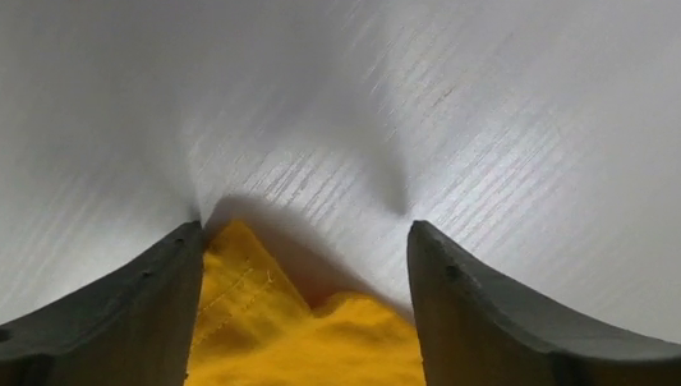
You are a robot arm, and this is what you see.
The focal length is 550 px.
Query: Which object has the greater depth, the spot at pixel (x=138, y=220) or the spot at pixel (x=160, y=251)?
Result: It would be the spot at pixel (x=138, y=220).
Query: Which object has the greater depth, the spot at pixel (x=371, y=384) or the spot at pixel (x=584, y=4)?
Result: It would be the spot at pixel (x=371, y=384).
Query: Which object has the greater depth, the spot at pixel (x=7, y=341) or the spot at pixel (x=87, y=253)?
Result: It would be the spot at pixel (x=87, y=253).
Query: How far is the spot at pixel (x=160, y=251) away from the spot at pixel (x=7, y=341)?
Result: 4.8 centimetres
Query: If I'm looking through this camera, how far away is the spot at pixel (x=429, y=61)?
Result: The spot at pixel (x=429, y=61) sits about 13.2 centimetres away.
